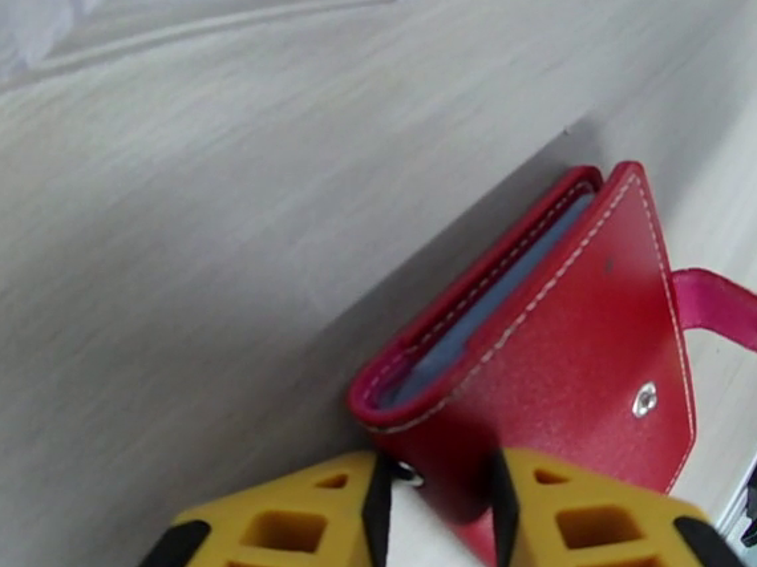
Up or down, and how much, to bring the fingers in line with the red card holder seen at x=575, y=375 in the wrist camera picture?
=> 1.5 centimeters up
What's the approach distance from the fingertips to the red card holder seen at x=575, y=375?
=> approx. 1.3 centimeters
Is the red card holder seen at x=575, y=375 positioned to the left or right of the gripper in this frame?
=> right
